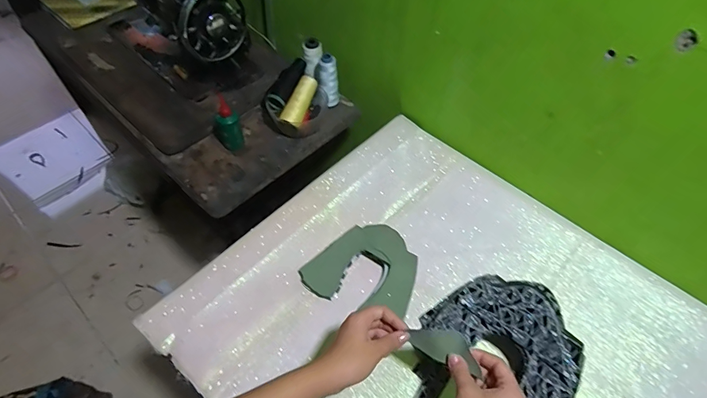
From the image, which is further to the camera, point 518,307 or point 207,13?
point 207,13

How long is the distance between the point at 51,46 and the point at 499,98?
3.425 ft

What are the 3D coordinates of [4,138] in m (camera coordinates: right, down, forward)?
(-1.603, -0.278, 1.850)

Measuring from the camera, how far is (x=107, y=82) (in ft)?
2.868

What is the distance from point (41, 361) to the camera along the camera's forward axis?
1253 mm

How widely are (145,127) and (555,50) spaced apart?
0.752m

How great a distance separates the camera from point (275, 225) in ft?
2.260

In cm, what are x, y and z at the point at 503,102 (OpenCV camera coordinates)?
(24.9, -16.1, 66.8)

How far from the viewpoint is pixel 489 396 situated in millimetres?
413

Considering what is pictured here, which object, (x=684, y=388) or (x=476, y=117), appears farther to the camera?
(x=476, y=117)

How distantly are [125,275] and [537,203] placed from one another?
1.374 m

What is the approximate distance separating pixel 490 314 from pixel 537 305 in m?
0.060

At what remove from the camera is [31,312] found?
4.370 feet

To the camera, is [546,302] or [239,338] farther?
[239,338]

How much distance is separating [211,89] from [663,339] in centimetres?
92.4

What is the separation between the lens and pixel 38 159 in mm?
1757

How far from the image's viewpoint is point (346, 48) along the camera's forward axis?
86.1cm

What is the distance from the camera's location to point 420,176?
762mm

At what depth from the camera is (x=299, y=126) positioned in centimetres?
78.8

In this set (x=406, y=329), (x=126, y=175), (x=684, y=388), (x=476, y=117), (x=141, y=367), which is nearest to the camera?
(x=406, y=329)

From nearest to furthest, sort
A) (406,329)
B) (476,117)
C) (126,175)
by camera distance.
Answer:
(406,329)
(476,117)
(126,175)

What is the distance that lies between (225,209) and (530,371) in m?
0.546

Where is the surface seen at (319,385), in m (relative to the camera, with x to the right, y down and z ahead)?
(-0.035, 0.190, 0.410)
